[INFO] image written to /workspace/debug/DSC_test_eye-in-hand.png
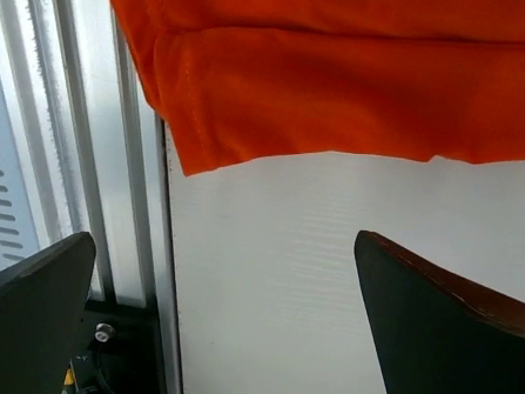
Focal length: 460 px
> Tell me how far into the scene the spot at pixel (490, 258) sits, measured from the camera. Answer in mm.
243
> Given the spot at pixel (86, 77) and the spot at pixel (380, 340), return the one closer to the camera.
spot at pixel (380, 340)
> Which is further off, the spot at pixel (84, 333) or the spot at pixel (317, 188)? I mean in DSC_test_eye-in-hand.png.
spot at pixel (84, 333)
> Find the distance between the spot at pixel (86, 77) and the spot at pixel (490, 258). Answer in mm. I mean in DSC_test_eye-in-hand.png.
226
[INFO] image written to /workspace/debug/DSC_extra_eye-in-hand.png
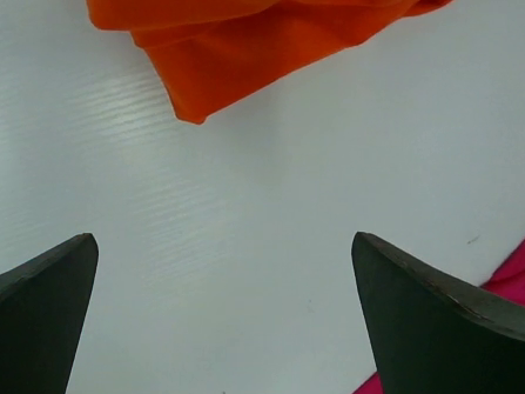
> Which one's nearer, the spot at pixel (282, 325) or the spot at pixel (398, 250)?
spot at pixel (398, 250)
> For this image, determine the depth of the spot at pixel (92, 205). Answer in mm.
260
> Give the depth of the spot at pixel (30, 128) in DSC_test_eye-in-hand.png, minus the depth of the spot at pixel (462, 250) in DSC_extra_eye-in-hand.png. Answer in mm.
-143
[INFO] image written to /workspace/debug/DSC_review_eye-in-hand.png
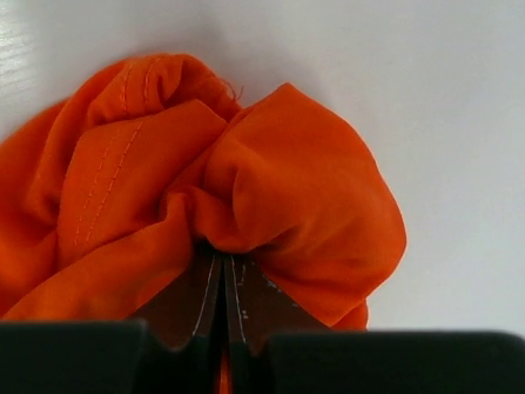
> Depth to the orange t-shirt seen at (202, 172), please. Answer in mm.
133
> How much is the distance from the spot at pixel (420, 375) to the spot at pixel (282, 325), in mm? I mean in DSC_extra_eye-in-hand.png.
267
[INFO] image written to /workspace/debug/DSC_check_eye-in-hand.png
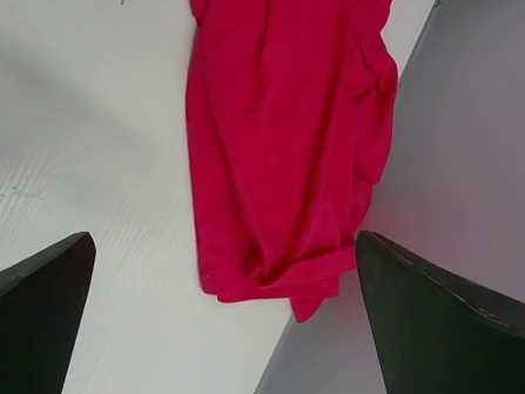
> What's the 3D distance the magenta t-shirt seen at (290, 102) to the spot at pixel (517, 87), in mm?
256
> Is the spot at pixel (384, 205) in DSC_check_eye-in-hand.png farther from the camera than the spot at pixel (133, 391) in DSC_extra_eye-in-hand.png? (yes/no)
yes
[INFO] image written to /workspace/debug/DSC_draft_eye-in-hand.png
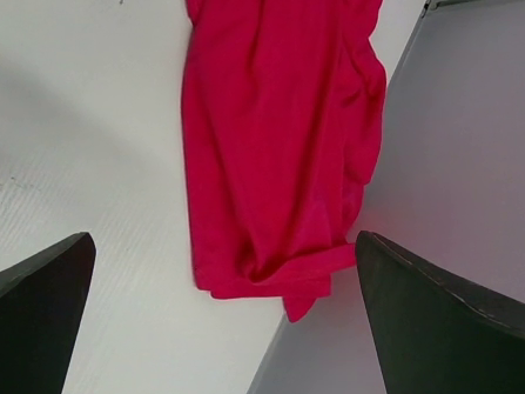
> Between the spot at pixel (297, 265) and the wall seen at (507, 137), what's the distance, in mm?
245
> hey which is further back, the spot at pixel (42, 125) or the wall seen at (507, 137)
wall seen at (507, 137)
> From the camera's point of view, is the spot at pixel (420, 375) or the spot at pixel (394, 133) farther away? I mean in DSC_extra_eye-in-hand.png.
spot at pixel (394, 133)
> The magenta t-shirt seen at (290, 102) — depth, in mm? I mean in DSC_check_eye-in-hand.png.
373
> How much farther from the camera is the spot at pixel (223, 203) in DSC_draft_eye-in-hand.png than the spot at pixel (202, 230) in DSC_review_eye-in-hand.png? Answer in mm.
258
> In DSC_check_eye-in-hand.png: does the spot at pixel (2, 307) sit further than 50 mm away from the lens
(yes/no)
yes
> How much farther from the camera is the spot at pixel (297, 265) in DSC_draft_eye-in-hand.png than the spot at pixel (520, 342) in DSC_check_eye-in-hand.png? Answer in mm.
343
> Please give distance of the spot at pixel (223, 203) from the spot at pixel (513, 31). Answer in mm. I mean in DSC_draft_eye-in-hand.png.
385
